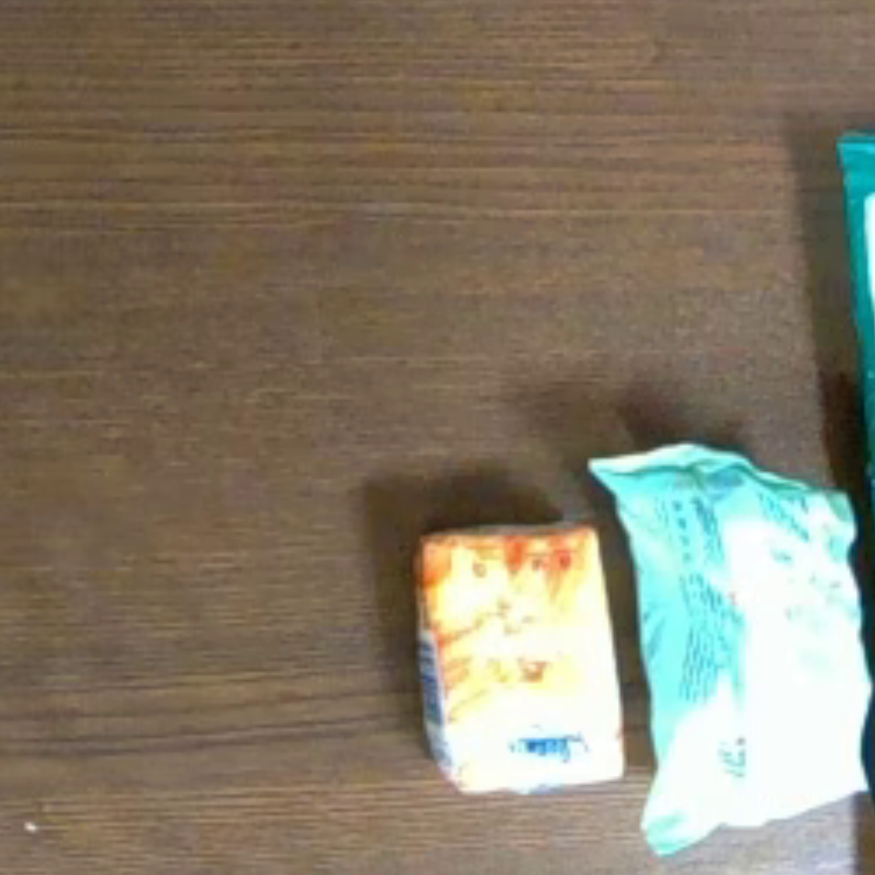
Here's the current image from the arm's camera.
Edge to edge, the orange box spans 5.6 cm.
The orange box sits 33.5 cm from the camera.
